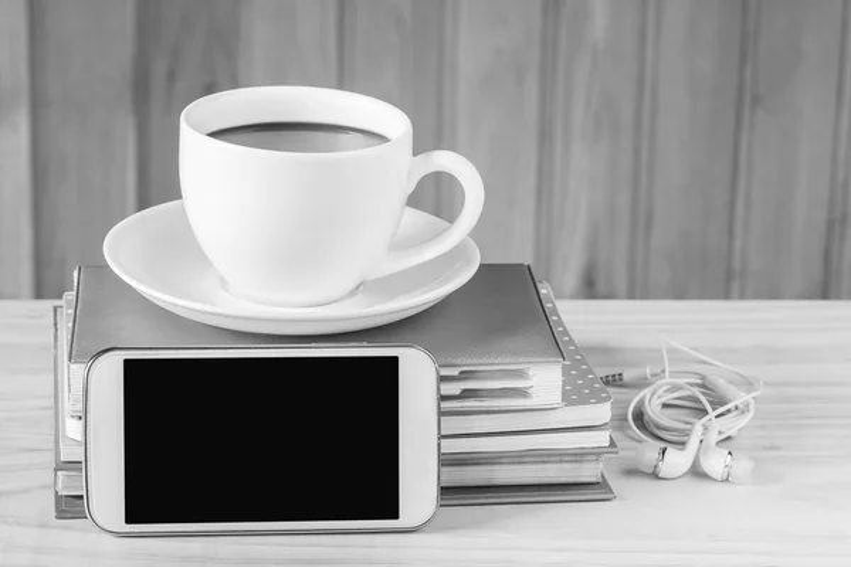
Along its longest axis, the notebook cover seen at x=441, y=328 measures 0.192 metres.
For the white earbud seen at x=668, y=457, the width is 0.014 metres.
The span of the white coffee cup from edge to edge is 0.086 metres.
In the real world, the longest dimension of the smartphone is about 0.133 metres.
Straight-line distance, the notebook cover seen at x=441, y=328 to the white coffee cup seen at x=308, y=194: 0.083 metres.
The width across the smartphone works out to 0.069 metres.
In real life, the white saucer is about 0.146 metres long.
